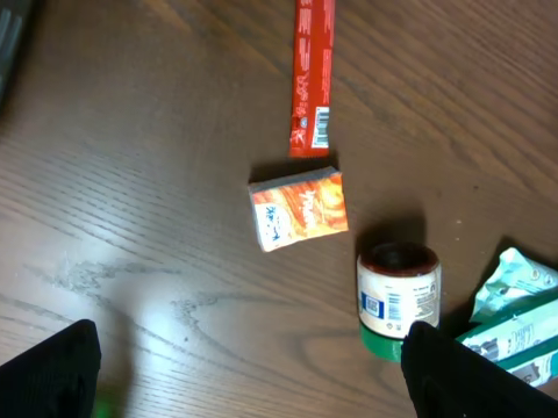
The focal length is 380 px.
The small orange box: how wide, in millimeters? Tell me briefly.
In reality, the small orange box is 71 mm wide.
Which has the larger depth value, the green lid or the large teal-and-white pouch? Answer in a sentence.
Ranking the green lid and the large teal-and-white pouch by depth, the farther comes out as the large teal-and-white pouch.
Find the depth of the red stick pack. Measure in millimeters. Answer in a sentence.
The distance from the camera to the red stick pack is 289 mm.
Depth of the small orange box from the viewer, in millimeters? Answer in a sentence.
The small orange box appears at a camera distance of 295 mm.
